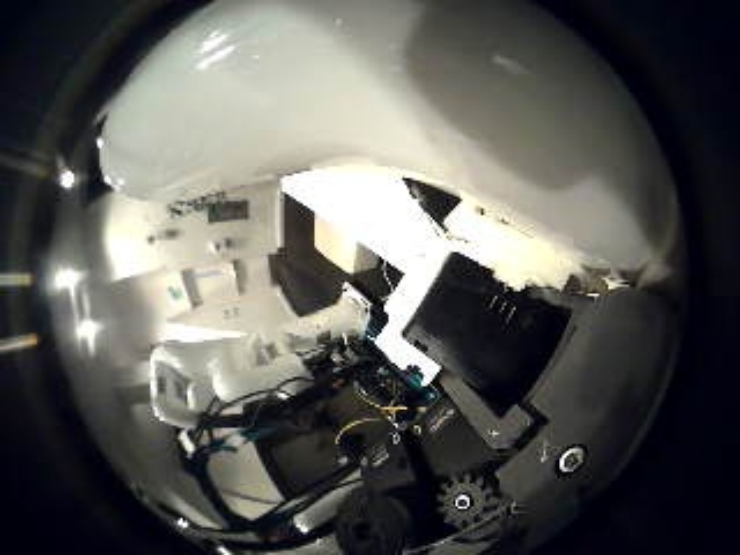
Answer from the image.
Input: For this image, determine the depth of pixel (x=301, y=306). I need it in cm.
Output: Approximately 286.7 cm.
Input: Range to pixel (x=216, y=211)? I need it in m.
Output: Approximately 2.136 m.
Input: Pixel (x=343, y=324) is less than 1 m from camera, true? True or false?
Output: True.
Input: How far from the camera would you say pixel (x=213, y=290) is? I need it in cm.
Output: Approximately 263.3 cm.
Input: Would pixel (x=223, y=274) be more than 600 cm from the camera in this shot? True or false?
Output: False.
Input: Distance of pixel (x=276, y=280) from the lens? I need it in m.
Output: Approximately 3.588 m.
